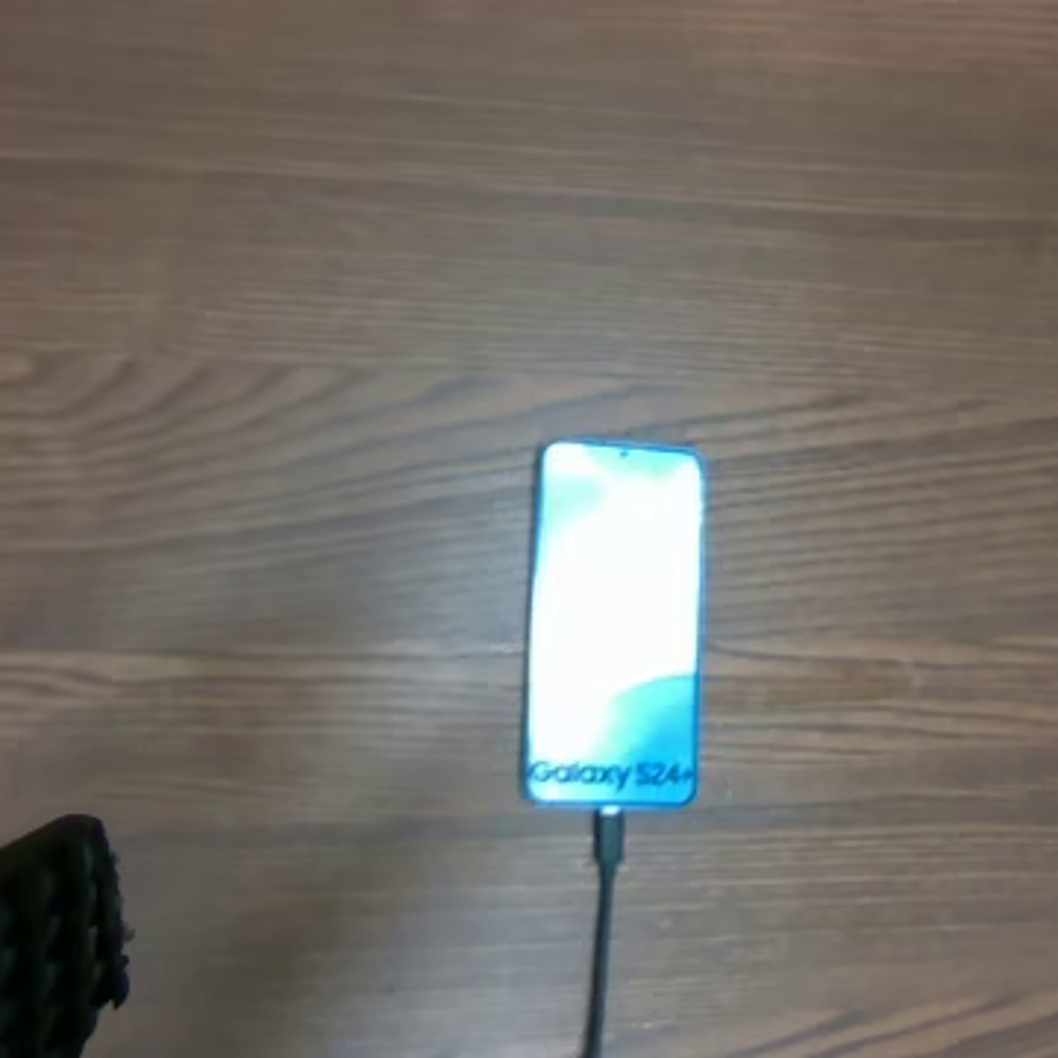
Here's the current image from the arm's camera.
Jaw opening for the phone near (618,568) in centimeters? Format: JSON Answer: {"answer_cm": 7.5}
I'm curious how long the phone near (618,568) is. (in centimeters) Format: JSON Answer: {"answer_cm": 15.8}
Looking at this photo, what's the depth of the phone near (618,568) in centimeters? Format: JSON Answer: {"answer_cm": 42.0}
